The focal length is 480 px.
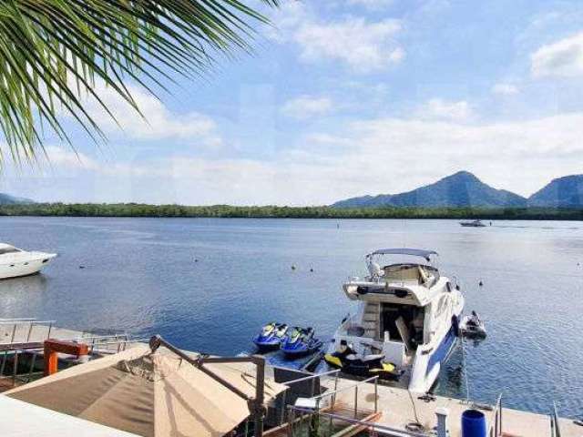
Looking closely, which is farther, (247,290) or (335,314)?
(247,290)

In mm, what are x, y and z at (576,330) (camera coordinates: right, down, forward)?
(19930, 7876, 33312)

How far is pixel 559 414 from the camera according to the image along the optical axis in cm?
2023

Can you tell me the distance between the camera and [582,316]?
37.8 meters

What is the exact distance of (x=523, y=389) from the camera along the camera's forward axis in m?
22.7

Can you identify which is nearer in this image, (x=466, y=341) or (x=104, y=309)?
(x=466, y=341)

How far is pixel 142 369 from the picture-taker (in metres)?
7.09

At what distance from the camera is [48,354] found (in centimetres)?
1129

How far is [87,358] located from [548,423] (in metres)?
13.6

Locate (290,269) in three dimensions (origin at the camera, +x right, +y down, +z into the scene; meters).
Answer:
(-0.18, 6.83, 64.25)

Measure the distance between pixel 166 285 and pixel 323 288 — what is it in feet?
53.2

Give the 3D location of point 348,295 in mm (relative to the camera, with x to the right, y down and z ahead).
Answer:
(2528, 3418, 21125)

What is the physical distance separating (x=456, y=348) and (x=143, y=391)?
85.5 ft

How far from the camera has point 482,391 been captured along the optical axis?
73.4 feet

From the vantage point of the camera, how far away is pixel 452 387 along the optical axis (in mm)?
22641

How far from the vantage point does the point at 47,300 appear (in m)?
39.7

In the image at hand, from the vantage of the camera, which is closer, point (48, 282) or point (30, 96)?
point (30, 96)

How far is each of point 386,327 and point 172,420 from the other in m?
17.2

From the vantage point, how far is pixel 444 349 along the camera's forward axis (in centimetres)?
2294

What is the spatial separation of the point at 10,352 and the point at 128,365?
1222 centimetres

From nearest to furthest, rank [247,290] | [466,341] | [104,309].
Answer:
[466,341] → [104,309] → [247,290]

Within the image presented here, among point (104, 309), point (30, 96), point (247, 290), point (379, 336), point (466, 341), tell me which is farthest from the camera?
point (247, 290)

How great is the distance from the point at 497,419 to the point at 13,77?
14244mm
